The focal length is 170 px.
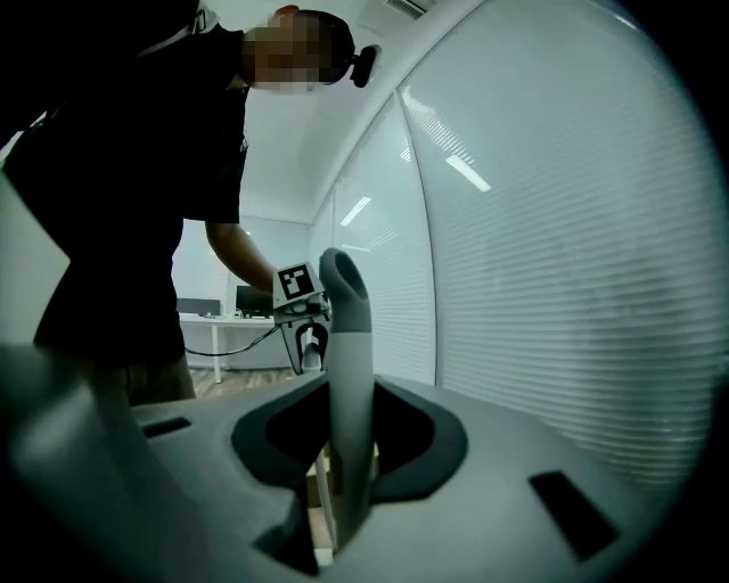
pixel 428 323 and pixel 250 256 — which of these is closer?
pixel 250 256

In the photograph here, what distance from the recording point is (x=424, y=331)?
0.665 metres

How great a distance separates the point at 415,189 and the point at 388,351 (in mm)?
812

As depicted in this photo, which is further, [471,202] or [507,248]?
[471,202]

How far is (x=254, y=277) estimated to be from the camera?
398 millimetres

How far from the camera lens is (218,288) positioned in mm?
2623

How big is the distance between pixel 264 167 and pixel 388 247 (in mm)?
2619

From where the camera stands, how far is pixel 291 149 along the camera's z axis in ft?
6.446

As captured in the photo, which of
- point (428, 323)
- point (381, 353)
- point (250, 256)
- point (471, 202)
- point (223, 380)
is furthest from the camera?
point (223, 380)

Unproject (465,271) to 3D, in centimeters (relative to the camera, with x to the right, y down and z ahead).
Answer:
(35.3, -6.2, 51.9)

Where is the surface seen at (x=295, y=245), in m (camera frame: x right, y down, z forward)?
(-1.142, -0.805, 2.930)

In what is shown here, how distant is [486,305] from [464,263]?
158 millimetres

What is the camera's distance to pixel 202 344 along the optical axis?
7.753 feet

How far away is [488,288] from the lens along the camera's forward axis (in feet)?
1.467

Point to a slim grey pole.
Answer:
(349, 341)

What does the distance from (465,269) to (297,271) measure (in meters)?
0.514

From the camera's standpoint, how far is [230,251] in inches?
14.54

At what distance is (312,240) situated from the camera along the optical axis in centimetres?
272.8
